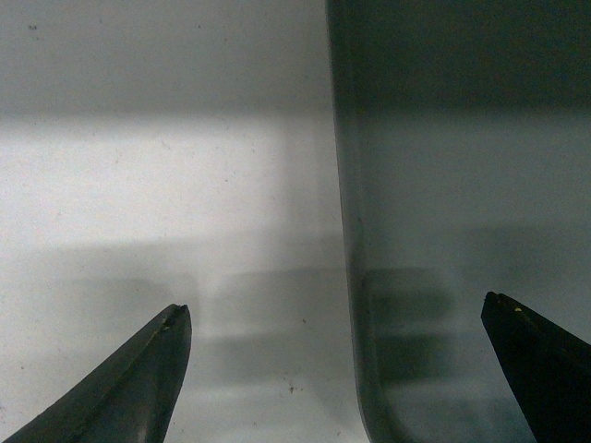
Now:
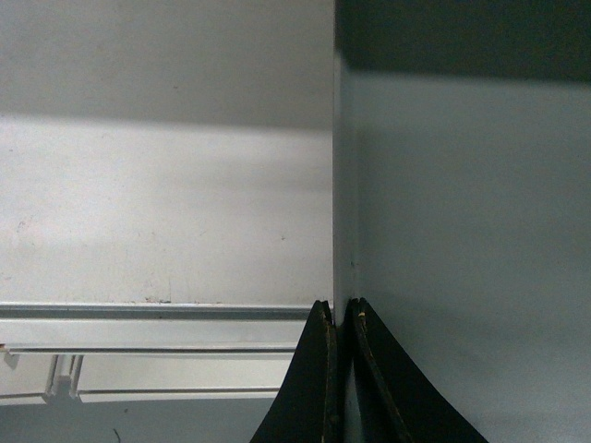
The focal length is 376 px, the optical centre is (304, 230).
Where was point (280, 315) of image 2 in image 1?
out of view
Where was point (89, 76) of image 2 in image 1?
out of view
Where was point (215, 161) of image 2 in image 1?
[93, 195]
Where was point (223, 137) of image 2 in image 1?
[107, 133]
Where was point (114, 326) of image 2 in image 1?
out of view
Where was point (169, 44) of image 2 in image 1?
out of view
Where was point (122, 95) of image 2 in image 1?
out of view
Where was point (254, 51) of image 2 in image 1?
out of view
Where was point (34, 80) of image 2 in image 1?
out of view
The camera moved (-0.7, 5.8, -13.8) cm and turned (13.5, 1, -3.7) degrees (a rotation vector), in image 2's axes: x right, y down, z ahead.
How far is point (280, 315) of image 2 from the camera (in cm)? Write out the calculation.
Match in image 1: out of view, so can't triangulate
Estimated depth ≈ 21.3 cm
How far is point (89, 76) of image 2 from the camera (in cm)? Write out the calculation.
Match in image 1: out of view, so can't triangulate
Estimated depth ≈ 27.3 cm
